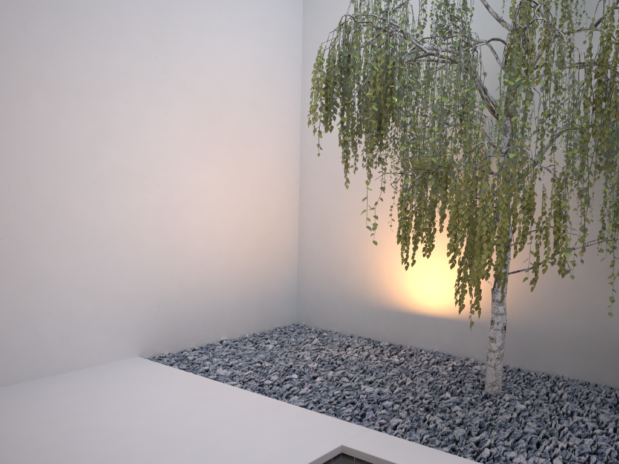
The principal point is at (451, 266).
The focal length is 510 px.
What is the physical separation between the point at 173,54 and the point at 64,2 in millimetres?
681

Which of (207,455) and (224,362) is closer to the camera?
(207,455)

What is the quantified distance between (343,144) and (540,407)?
6.20ft

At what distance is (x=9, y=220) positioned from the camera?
292cm

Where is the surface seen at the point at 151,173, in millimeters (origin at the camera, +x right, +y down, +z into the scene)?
(-2134, -657, 3580)

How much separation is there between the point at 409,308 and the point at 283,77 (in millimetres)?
2346

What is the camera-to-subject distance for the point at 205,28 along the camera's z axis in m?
3.81

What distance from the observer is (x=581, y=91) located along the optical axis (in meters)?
2.16

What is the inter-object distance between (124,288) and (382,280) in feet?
6.12

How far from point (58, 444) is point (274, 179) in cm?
272

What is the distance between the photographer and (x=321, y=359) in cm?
380

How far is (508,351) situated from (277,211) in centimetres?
244

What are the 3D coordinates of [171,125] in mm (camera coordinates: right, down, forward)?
(-2048, -1013, 3666)

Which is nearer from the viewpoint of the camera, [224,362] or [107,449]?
[107,449]

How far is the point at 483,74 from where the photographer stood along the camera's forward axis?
266 cm

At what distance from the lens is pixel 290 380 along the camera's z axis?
131 inches

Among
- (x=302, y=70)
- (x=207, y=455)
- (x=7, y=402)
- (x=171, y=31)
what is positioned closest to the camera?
(x=207, y=455)

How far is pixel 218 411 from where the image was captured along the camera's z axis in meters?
2.73

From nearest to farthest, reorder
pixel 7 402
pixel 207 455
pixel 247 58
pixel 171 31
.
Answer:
pixel 207 455 → pixel 7 402 → pixel 171 31 → pixel 247 58

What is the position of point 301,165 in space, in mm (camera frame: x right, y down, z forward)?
(-1419, -935, 4727)

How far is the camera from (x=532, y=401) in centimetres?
311

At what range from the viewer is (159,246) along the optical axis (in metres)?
3.68

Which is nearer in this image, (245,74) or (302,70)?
(245,74)
